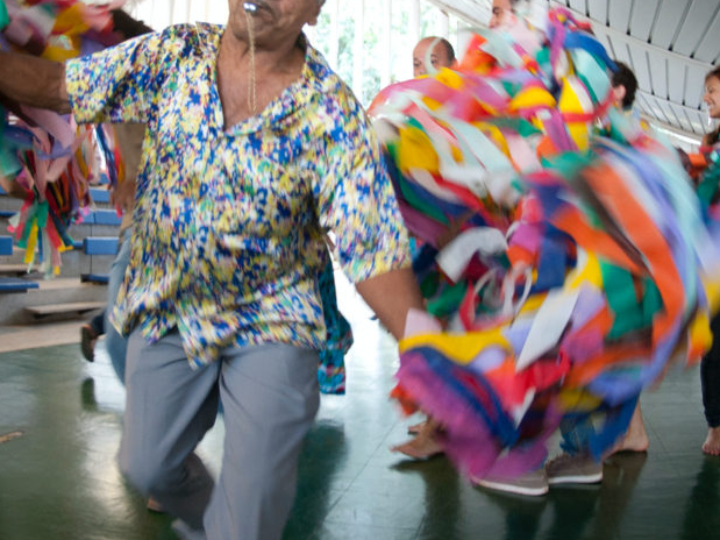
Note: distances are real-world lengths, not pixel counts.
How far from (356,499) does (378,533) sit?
34 centimetres

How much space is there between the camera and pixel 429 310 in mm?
1915

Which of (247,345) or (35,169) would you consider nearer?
(247,345)

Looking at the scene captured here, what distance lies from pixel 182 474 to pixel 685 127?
13.1 meters

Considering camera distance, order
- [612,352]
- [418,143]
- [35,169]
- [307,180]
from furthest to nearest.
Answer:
[35,169]
[418,143]
[307,180]
[612,352]

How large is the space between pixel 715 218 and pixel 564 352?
1.55 feet

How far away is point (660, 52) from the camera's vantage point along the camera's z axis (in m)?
8.40

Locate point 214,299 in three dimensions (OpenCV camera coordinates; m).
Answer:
(-0.33, 0.07, 1.77)

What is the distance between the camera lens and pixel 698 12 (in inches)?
265

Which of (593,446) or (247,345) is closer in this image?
(593,446)

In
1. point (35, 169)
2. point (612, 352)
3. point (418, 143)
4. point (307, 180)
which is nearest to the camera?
point (612, 352)

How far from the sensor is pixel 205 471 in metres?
2.09

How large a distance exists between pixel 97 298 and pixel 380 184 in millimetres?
8368

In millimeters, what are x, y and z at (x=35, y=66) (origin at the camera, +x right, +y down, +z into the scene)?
(-710, -443, 1710)

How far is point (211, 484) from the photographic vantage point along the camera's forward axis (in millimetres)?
2096

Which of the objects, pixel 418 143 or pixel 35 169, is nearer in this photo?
pixel 418 143

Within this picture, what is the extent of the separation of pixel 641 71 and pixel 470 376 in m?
9.51

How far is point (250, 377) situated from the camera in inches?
69.3

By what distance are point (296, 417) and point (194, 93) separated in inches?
29.2

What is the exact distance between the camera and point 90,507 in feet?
9.18

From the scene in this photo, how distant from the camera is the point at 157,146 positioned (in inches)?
68.3

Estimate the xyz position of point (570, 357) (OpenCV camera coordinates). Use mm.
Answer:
(366, 154, 1392)

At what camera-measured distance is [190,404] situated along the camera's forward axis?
1.84 m
